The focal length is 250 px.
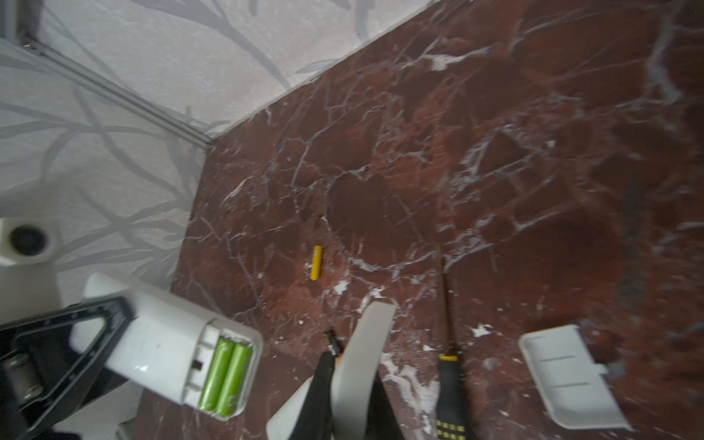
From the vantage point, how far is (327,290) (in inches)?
12.79

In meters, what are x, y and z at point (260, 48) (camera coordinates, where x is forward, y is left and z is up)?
(0.489, 0.162, 0.320)

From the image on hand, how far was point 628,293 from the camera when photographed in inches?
6.63

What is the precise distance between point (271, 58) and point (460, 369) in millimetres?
577

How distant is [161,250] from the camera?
0.691m

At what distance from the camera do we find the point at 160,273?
26.93 inches

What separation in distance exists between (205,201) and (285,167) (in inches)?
12.35

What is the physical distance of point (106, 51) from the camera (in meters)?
0.534

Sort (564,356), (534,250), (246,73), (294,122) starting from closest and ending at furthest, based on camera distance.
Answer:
(564,356) < (534,250) < (294,122) < (246,73)

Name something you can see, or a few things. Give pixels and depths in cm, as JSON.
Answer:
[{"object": "white remote", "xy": [163, 347], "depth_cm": 15.6}]

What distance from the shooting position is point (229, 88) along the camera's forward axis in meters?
0.592

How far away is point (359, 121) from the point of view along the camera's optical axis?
0.374m

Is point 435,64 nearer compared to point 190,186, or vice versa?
point 435,64

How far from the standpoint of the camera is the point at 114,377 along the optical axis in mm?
184

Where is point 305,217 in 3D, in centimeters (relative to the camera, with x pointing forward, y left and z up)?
(39.0, 5.9, 0.6)

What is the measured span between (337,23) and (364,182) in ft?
0.937

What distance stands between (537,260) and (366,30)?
425 mm

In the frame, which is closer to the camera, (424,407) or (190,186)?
(424,407)
